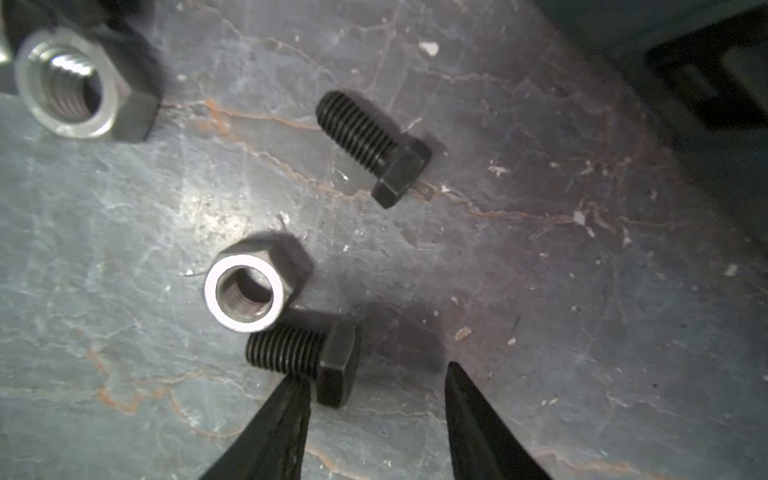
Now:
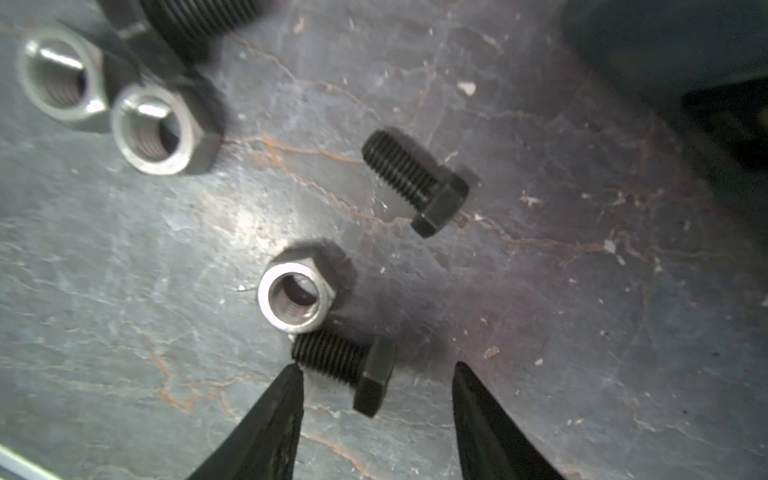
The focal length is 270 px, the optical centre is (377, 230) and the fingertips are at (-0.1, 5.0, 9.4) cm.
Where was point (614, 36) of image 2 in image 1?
out of view
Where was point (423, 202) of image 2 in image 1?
[381, 167]
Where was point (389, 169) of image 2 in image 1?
[344, 132]
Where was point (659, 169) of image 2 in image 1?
[626, 136]
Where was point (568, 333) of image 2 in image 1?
[540, 310]
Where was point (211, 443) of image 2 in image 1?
[162, 448]
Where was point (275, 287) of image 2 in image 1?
[225, 281]
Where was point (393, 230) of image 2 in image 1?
[355, 204]
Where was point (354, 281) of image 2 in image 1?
[314, 262]
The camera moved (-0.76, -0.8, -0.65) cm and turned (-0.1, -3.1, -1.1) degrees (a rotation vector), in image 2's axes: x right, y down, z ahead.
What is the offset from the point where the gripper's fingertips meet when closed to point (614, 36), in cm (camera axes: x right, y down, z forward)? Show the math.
In image 1: out of view, so can't triangulate
Depth ≈ 7.5 cm
Right of the camera ≈ 6.7 cm
Down from the camera ≈ -5.1 cm
From the fingertips = (right, down, depth) - fingertips = (6.7, -5.1, 7.5) - (-0.1, 5.0, 9.4) = (6.8, -10.1, -1.9) cm
Would closing now pinch that exact spot? no
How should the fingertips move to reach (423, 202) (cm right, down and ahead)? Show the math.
In image 1: (381, 167)
Lens distortion: small
Corrected for the turn = (381, 167) rotated by (0.1, 3.1, 1.1) degrees = (397, 167)
Parallax in y = 167 - 202 = -35 px
Pixels from centre = 167 - 230 = -63 px
Depth = (focal length × move down - pixels from centre × move ahead) / parallax = (270 × (-0.8) - (-63) × (-0.65)) / (-35) = (-216 - 40.95) / (-35) = -256.95 / (-35) = 7.3 cm
Right of the camera = (x - centre x) × depth / focal length = (423 - 377) × 7.3 / 270 = 1.2 cm
Down from the camera = (y - centre y) × depth / focal length = (202 - 230) × 7.3 / 270 = -0.8 cm
From the fingertips = (right, down, depth) - fingertips = (1.2, -0.8, 7.3) - (-0.1, 5.0, 9.4) = (1.3, -5.8, -2.1) cm
Would closing now pinch that exact spot? no
